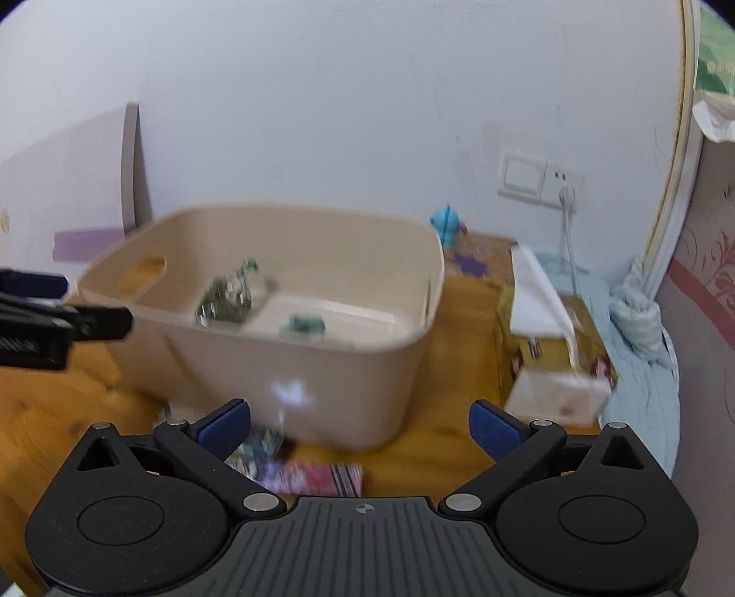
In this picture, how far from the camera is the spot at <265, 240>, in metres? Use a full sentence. Measured from the camera, the spot at <265, 240> is 0.369 m away.
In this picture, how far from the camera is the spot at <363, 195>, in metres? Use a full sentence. Measured from the camera, the spot at <363, 195> is 0.632 m away.
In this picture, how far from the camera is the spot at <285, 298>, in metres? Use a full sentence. Measured from the camera, the spot at <285, 298> is 0.402 m away.
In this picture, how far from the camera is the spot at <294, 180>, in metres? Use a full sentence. Measured from the camera, the spot at <294, 180> is 0.631 m away.
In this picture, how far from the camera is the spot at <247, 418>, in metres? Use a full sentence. Measured from the camera, the spot at <247, 418> is 0.120 m away.
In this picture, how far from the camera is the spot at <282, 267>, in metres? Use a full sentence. Measured from the camera, the spot at <282, 267> is 0.384 m away.
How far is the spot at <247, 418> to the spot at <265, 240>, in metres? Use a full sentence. The distance separating the spot at <247, 418> and the spot at <265, 240> is roughly 0.289 m.
